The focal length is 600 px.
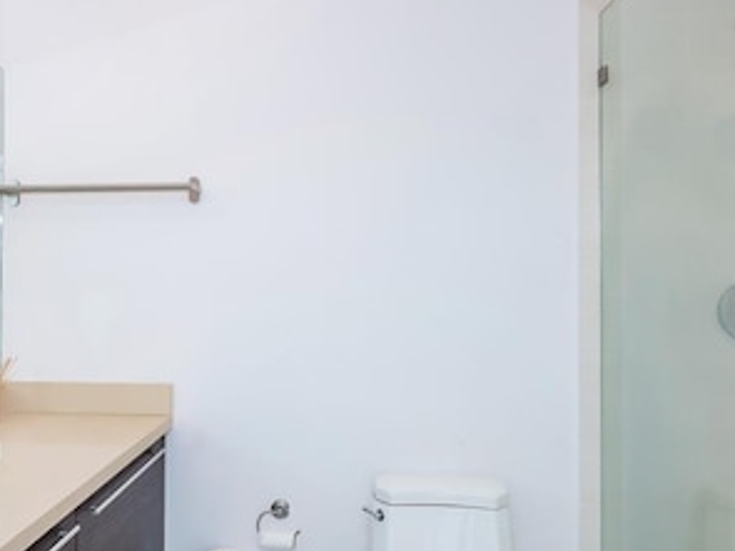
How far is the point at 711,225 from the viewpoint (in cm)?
144

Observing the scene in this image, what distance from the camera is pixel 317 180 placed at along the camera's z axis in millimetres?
1931

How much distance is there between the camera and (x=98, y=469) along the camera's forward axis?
4.65 feet

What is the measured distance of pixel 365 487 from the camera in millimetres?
1949

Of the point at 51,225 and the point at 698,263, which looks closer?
the point at 698,263

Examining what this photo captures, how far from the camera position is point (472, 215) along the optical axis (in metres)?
1.94

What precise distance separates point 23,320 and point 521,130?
1744 millimetres

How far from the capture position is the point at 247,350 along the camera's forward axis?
1942mm

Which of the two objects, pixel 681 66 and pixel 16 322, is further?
pixel 16 322

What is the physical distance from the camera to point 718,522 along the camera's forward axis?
145 centimetres

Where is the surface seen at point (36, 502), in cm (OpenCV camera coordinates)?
(-70, 47, 121)

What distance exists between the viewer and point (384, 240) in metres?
1.94

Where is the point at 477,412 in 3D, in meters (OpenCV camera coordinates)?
(0.33, 0.43, 1.96)

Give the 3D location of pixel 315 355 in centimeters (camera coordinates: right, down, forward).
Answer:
(-18, 25, 195)

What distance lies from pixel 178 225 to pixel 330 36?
79 cm

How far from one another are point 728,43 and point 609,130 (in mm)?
570

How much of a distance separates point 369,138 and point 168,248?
749mm

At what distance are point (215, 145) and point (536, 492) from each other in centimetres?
151

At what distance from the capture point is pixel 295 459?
1.95 m

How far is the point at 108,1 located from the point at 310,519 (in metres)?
1.83
